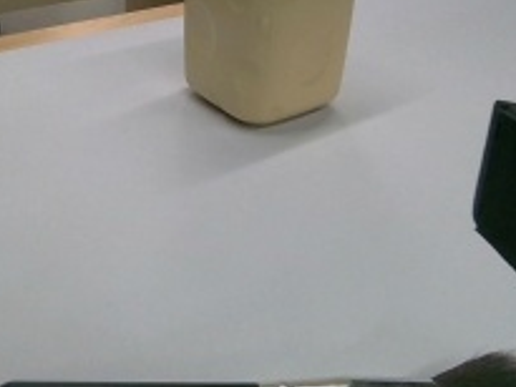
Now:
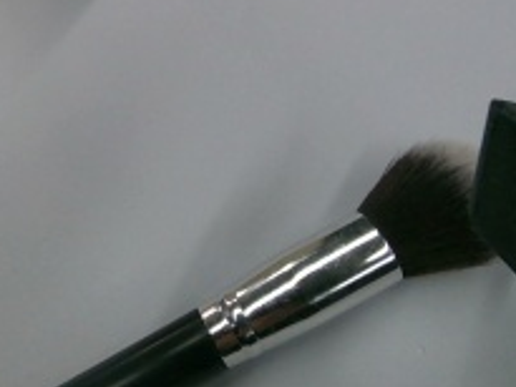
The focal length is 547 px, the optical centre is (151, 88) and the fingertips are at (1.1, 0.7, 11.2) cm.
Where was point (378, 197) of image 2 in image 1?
[453, 375]
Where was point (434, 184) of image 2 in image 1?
[505, 375]
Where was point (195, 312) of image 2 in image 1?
[253, 384]
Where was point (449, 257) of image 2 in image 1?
out of view
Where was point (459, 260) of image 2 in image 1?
out of view
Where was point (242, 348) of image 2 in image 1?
out of view
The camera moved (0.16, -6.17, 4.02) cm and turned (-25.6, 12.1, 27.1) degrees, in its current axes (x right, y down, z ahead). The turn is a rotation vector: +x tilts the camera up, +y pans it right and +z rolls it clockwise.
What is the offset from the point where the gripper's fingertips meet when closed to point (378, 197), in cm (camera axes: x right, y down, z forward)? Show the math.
Same point in image 1: (453, 375)
Lens distortion: small
Without the rotation = (453, 375) rotated by (25.6, -12.1, -27.1) degrees = (332, -11)
Parallax in y = -11 - 197 = -208 px
Pixels from centre = -11 - 88 = -99 px
Depth = (focal length * move down - pixels from centre * move ahead) / parallax = (547 * (-6.17) - (-99) * 4.02) / (-208) = (-3374.99 - (-397.98)) / (-208) = -2977.01 / (-208) = 14.3 cm
Right of the camera = (x - centre x) * depth / focal length = (378 - 151) * 14.3 / 547 = 5.9 cm
Down from the camera = (y - centre y) * depth / focal length = (197 - 88) * 14.3 / 547 = 2.8 cm
Offset = (right, down, depth) - fingertips = (5.9, 2.8, 14.3) - (1.1, 0.7, 11.2) = (4.8, 2.1, 3.1) cm
Between the fingers? no
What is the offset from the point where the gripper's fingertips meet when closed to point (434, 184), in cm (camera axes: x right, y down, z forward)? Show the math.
Same point in image 1: (505, 375)
Lens distortion: small
Without the rotation = (505, 375) rotated by (25.6, -12.1, -27.1) degrees = (369, -32)
Parallax in y = -32 - 184 = -216 px
Pixels from centre = -32 - 88 = -120 px
Depth = (focal length * move down - pixels from centre * move ahead) / parallax = (547 * (-6.17) - (-120) * 4.02) / (-216) = (-3374.99 - (-482.4)) / (-216) = -2892.59 / (-216) = 13.4 cm
Right of the camera = (x - centre x) * depth / focal length = (434 - 151) * 13.4 / 547 = 6.9 cm
Down from the camera = (y - centre y) * depth / focal length = (184 - 88) * 13.4 / 547 = 2.4 cm
Offset = (right, down, depth) - fingertips = (6.9, 2.4, 13.4) - (1.1, 0.7, 11.2) = (5.8, 1.7, 2.2) cm
Between the fingers? no
